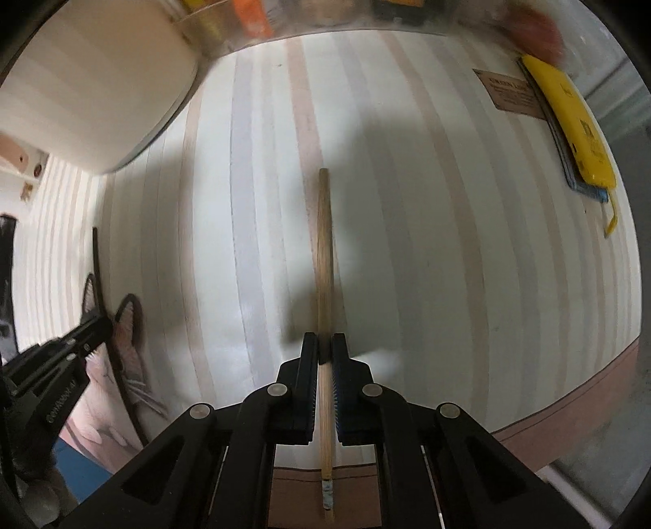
> Quick one: depth of the spot at (x=399, y=318)?
A) 0.61 meters
B) 0.13 meters
C) 1.32 meters
D) 0.28 meters
B
> In this picture, how far from the camera is the spot at (x=466, y=114)?
A) 0.23 meters
B) 0.75 meters
C) 0.42 meters
D) 0.13 meters
D
> How far is the spot at (x=406, y=280) from where the picture was taken?
A) 0.06 meters
B) 0.13 meters
B
> From this vantage point, how far off is the spot at (x=310, y=245)?
A) 0.26 meters
B) 0.14 meters
C) 0.52 meters
B
> So is the spot at (x=134, y=305) further from the camera than 0.3 meters, would you say?
A) Yes
B) No
B
> Estimate depth: the spot at (x=192, y=282).
A) 0.08 meters
B) 0.14 meters
B
> Depth to the spot at (x=421, y=327), please.
A) 0.06 meters
B) 0.13 meters
B
